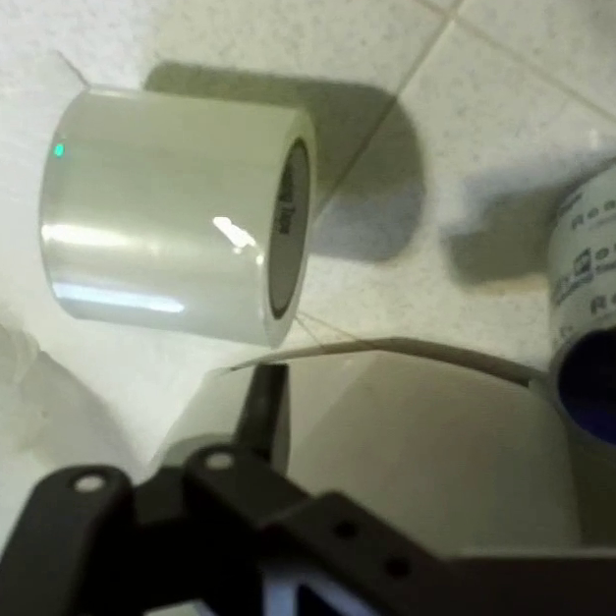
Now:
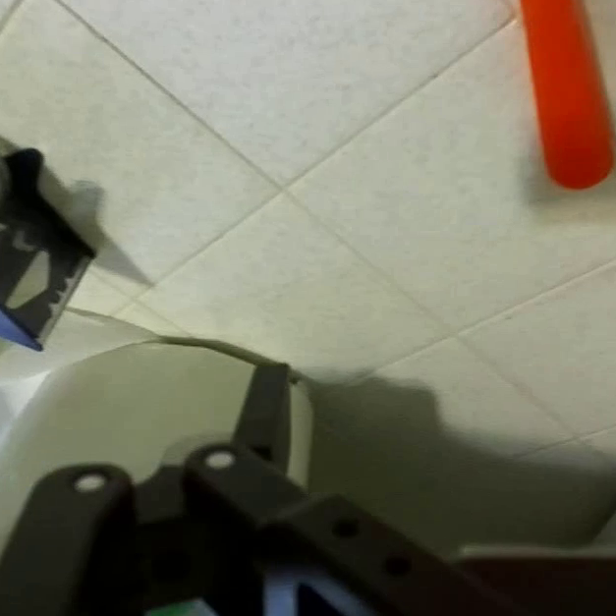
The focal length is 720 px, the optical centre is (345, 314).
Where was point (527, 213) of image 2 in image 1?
out of view
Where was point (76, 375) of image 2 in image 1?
[204, 418]
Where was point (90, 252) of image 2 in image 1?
hidden
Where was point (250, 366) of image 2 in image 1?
[455, 368]
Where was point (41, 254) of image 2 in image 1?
hidden
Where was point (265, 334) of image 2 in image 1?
[470, 311]
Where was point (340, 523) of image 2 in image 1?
on the gripper
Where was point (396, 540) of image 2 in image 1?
on the gripper
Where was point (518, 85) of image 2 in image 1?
out of view
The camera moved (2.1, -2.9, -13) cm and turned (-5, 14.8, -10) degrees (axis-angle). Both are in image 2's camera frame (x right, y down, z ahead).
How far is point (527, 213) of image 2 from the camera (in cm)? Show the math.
Match in image 1: out of view, so can't triangulate
Depth: about 27.8 cm
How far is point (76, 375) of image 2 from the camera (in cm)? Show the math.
Match in image 1: (204, 418)
Lens distortion: small
Corrected for the turn = (204, 418) rotated by (5, -14.8, 10) degrees = (-14, 316)
Shift in x = -14 - 76 = -90 px
Pixels from centre = -14 - 345 = -359 px
Depth = (focal length * move right - pixels from centre * move ahead) / shift = (720 * 2.1 - (-359) * (-13)) / (-90) = (1512 - 4667) / (-90) = -3155 / (-90) = 35.1 cm
